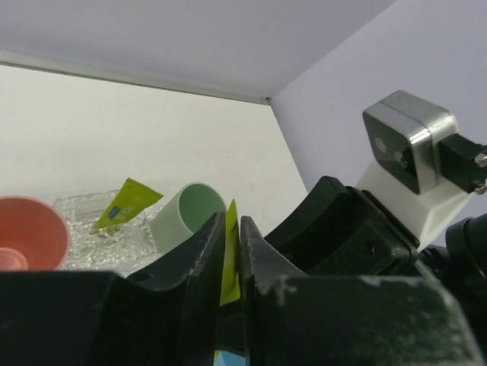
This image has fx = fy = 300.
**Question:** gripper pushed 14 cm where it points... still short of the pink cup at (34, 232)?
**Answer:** nope

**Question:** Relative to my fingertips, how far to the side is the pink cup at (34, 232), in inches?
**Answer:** left: 8.9 in

